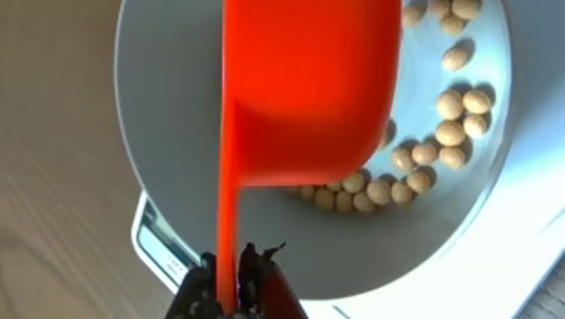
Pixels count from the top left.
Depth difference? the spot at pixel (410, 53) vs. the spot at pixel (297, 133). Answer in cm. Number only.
7.7

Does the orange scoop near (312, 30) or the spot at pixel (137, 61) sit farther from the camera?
spot at pixel (137, 61)

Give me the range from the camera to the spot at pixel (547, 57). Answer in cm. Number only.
15.8

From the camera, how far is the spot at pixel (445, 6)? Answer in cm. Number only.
16.3

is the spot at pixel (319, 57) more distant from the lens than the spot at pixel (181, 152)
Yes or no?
No

